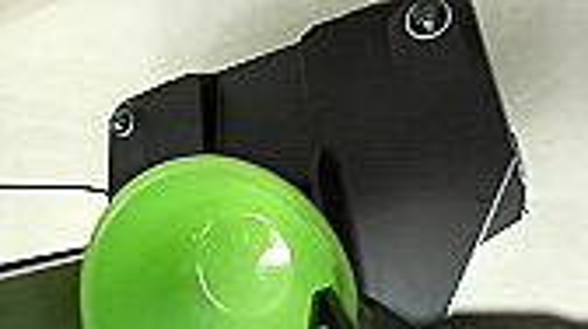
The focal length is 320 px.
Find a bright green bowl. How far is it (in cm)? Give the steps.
Location: (215, 253)
Edges: (92, 241), (334, 241)
Apparent span = 334 - 92 = 242 px
Actual span ~ 12.0 cm
Depth = focal length * actual span / apparent span = 320 * 12.0 / 242 = 15.9 cm
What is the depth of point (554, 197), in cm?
56.9
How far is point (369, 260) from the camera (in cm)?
37.9
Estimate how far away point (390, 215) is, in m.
0.381
